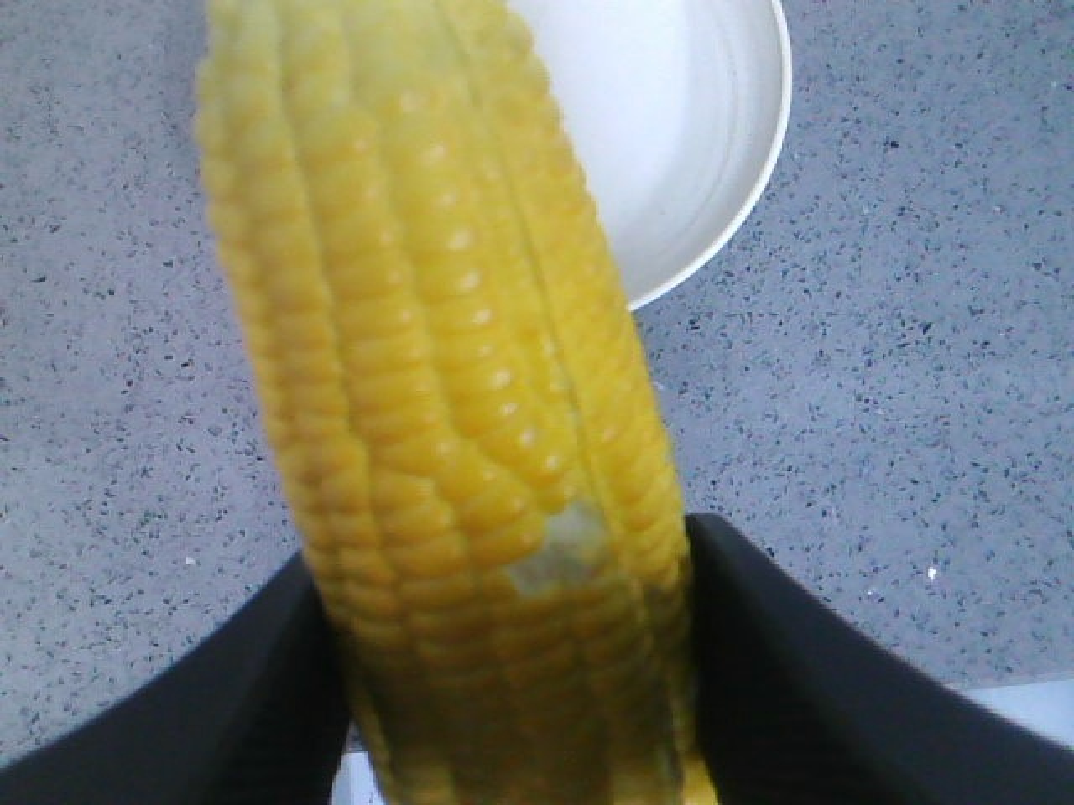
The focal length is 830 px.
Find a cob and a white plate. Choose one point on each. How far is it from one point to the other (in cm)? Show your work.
Cob: at (460, 415), depth ≈ 8.3 cm
White plate: at (673, 88), depth ≈ 30.5 cm
Offset in the image plane ≈ 12.5 cm
Depth offset = 30.5 - 8.3 = 22.2 cm
Distance = √(offset in the image plane² + depth offset²) = √(12.5² + 22.2²) = 25.5 cm
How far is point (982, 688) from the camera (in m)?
0.27
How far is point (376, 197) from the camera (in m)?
0.08
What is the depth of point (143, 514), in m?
0.28
